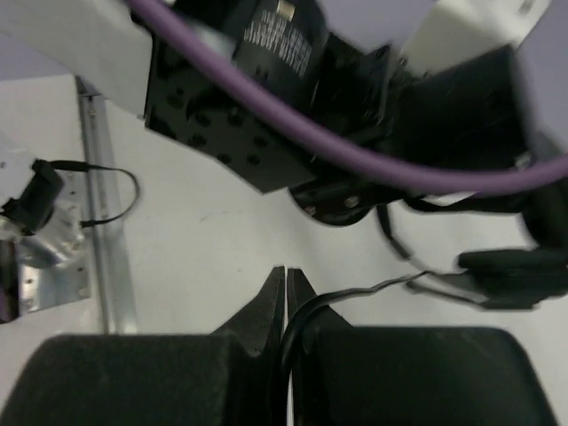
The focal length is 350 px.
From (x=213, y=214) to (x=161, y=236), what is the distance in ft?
0.27

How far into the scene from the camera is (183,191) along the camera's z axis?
54.1 cm

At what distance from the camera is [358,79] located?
0.14 metres

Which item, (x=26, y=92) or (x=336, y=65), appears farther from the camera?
(x=26, y=92)

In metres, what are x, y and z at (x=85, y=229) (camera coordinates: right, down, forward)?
(-0.283, 0.019, 0.484)

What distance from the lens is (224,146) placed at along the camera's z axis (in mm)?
142

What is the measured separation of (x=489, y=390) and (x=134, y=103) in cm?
14.8

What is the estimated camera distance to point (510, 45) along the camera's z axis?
0.405 ft

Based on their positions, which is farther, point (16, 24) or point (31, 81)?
point (31, 81)

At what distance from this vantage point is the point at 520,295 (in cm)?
29.5

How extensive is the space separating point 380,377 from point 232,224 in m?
0.51

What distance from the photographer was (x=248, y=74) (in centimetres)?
11.8

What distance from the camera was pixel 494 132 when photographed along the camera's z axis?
128mm

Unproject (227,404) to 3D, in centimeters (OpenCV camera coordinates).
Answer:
(-0.6, 1.9, 3.4)

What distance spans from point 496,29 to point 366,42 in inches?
23.66

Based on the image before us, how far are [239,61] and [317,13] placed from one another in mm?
50

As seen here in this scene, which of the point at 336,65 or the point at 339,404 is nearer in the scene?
the point at 339,404

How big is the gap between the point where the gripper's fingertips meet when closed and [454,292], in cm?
23.9

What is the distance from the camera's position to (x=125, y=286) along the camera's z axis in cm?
46.9

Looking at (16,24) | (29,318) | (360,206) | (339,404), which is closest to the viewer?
(339,404)

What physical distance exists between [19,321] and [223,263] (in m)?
0.26

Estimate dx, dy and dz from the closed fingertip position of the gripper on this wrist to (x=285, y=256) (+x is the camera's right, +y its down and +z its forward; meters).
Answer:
(-0.003, 0.038, 0.373)

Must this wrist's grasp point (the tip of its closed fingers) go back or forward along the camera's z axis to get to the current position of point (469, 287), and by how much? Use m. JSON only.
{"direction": "forward", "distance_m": 0.165}

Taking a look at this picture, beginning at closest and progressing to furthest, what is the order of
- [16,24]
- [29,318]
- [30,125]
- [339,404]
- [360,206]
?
[339,404], [16,24], [360,206], [29,318], [30,125]

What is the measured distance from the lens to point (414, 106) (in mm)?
138

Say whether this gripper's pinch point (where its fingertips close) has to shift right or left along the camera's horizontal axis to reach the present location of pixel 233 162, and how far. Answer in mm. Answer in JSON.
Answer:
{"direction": "left", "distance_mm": 22}

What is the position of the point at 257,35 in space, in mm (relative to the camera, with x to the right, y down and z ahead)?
(-11, -64, 123)
